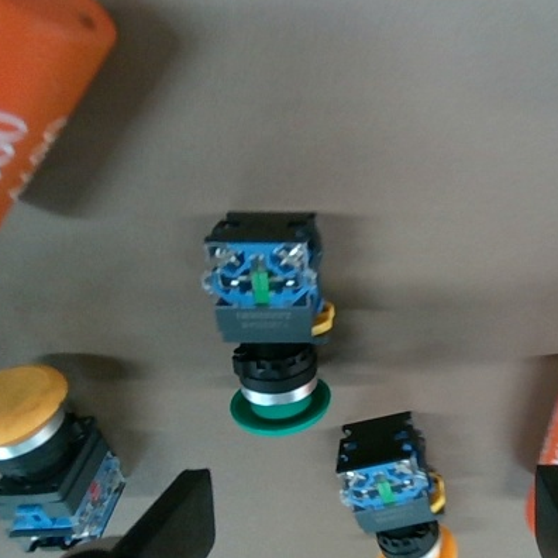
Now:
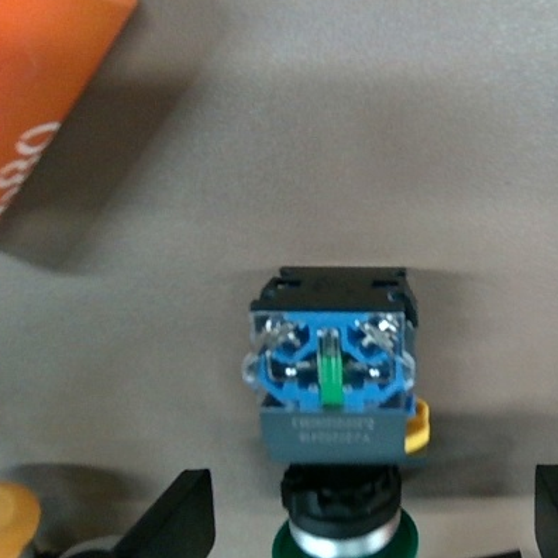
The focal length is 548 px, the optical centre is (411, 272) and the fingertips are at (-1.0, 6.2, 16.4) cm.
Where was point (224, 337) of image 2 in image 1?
[189, 260]
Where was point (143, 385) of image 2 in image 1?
[133, 295]
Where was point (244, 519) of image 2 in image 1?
[213, 392]
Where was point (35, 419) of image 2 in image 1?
[56, 321]
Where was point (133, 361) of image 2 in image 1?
[125, 279]
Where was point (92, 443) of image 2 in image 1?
[98, 337]
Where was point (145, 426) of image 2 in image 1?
[137, 324]
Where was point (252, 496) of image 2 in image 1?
[217, 374]
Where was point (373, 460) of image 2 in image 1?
[291, 340]
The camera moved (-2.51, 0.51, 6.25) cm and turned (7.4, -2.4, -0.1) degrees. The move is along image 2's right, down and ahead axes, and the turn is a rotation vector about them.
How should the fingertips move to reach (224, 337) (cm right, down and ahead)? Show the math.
In image 1: (189, 260)
Lens distortion: small
Without the rotation = (189, 260) rotated by (-7.4, 2.4, 0.1) degrees = (214, 330)
Parallax in x = 214 - 224 = -10 px
Pixels from centre = 214 - 411 = -197 px
Depth = (focal length * move right - pixels from centre * move ahead) / parallax = (548 * (-2.51) - (-197) * 6.25) / (-10) = (-1375.48 - (-1231.25)) / (-10) = -144.23 / (-10) = 14.4 cm
Right of the camera = (x - centre x) * depth / focal length = (224 - 411) * 14.4 / 548 = -4.9 cm
Down from the camera = (y - centre y) * depth / focal length = (337 - 272) * 14.4 / 548 = 1.7 cm
Offset = (right, down, depth) - fingertips = (-4.9, 1.7, 14.4) - (-1.0, 6.2, 16.4) = (-3.9, -4.5, -2.0) cm
Between the fingers? no
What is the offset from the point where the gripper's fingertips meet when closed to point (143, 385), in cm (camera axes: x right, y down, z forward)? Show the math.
In image 1: (133, 295)
Lens distortion: small
Without the rotation = (133, 295) rotated by (-7.4, 2.4, 0.1) degrees = (158, 365)
Parallax in y = 365 - 385 = -20 px
Pixels from centre = 365 - 272 = 93 px
Depth = (focal length * move down - pixels from centre * move ahead) / parallax = (548 * 0.51 - 93 * 6.25) / (-20) = (279.48 - 581.25) / (-20) = -301.77 / (-20) = 15.1 cm
Right of the camera = (x - centre x) * depth / focal length = (143 - 411) * 15.1 / 548 = -7.4 cm
Down from the camera = (y - centre y) * depth / focal length = (385 - 272) * 15.1 / 548 = 3.1 cm
Offset = (right, down, depth) - fingertips = (-7.4, 3.1, 15.1) - (-1.0, 6.2, 16.4) = (-6.4, -3.1, -1.3) cm
Between the fingers? no
